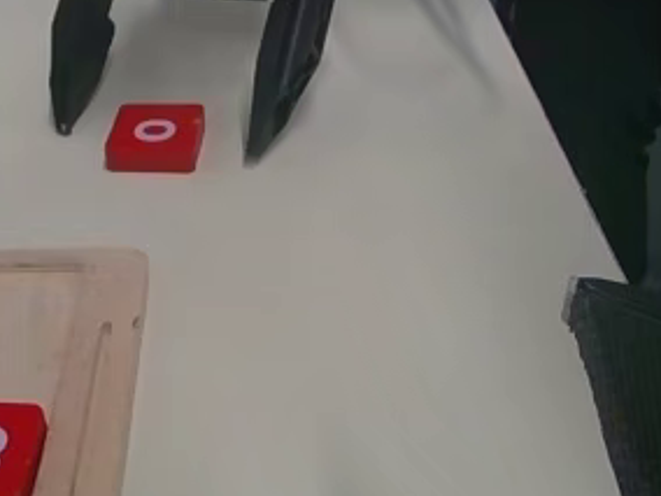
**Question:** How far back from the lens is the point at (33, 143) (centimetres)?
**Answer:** Looks like 31.6 centimetres.

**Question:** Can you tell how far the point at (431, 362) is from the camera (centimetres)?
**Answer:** I'd estimate 23.9 centimetres.

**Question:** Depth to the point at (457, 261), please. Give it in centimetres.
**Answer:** Roughly 27.1 centimetres.

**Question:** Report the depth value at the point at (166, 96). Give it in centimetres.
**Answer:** Its depth is about 34.2 centimetres.

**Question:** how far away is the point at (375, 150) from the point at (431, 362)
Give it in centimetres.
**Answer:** Around 10.0 centimetres, point to point.

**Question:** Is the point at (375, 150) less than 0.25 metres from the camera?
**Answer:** no

